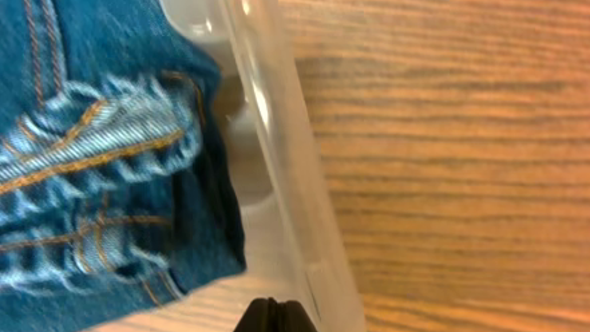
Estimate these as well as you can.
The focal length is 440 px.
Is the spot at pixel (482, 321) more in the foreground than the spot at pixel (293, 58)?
No

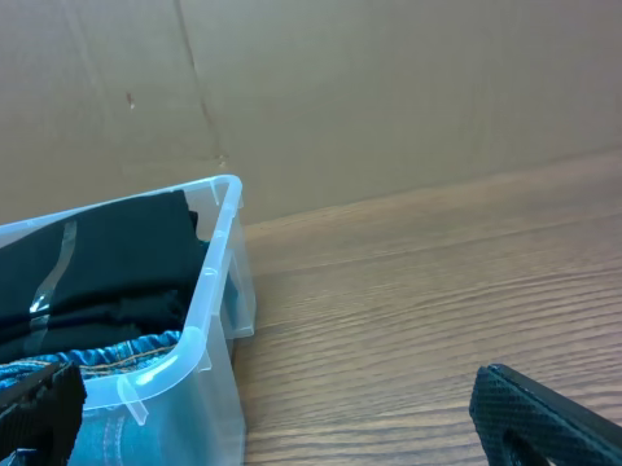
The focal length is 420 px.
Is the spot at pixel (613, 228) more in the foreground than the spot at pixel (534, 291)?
No

